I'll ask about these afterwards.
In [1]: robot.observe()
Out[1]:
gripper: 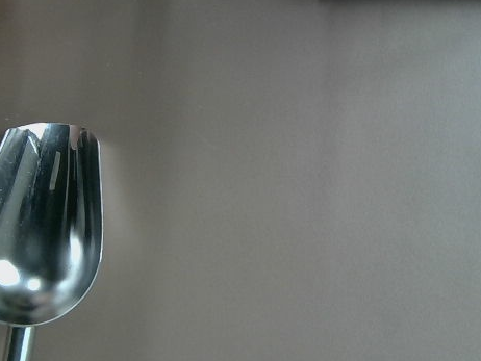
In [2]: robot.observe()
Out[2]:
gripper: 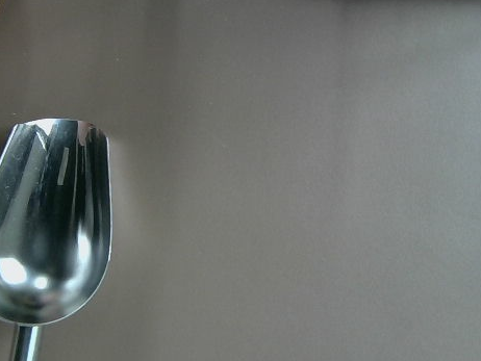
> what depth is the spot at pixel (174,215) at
14.5 inches
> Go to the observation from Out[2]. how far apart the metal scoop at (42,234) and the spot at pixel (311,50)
9.7 inches
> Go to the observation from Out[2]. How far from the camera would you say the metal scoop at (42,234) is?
13.4 inches
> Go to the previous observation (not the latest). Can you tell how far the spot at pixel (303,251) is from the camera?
14.9 inches
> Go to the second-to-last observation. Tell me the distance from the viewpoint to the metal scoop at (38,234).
13.6 inches
